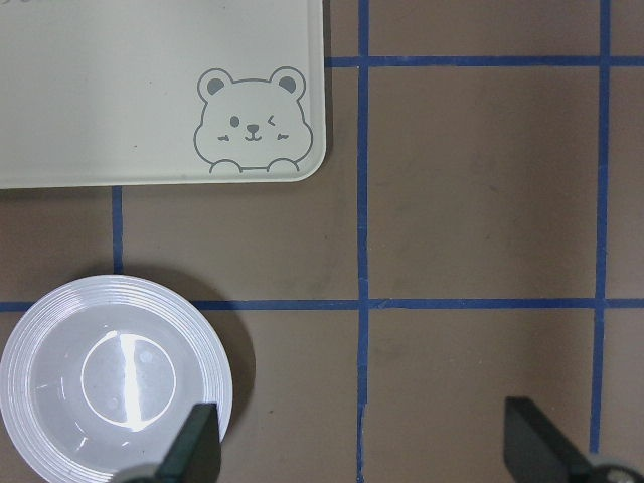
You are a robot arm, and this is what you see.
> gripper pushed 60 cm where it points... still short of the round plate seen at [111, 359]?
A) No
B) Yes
A)
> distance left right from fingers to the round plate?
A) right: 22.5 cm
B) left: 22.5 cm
B)
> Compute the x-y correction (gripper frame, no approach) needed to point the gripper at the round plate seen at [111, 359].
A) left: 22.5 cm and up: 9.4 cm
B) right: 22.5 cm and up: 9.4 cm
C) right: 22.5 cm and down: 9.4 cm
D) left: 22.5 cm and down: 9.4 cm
D)
